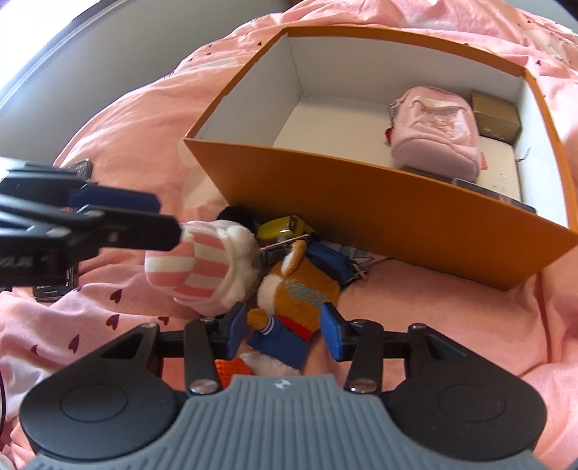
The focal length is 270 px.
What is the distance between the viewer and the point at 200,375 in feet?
0.201

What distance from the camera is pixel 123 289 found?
0.193 meters

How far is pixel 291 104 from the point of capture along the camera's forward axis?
1.077ft

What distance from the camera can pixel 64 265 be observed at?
7.2 cm

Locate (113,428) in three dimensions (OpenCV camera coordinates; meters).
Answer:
(-0.033, 0.036, 0.036)

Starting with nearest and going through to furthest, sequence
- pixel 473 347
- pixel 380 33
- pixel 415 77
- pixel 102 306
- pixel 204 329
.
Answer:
pixel 204 329 < pixel 473 347 < pixel 102 306 < pixel 380 33 < pixel 415 77

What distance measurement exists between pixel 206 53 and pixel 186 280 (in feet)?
1.757

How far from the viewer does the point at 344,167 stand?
0.478 ft

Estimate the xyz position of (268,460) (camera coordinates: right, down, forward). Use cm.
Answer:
(-0.3, 3.6, 3.5)

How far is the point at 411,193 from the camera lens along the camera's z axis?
0.140m

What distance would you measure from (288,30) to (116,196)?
0.904 feet

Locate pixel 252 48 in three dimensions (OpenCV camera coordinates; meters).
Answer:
(-0.067, -0.423, 0.472)

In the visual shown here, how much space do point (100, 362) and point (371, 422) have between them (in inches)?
2.72

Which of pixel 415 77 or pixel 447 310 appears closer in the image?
pixel 447 310

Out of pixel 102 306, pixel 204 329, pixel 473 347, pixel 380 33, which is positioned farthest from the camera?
pixel 380 33

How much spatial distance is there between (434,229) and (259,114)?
0.213m

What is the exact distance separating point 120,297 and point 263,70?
0.858ft

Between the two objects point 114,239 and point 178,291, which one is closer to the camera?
point 114,239

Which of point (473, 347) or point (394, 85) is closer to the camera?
point (473, 347)

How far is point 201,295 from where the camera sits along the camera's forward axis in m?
0.179

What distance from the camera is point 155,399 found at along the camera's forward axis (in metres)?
0.048

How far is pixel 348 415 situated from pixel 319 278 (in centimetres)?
15.0

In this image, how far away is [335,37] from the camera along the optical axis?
24.0 cm
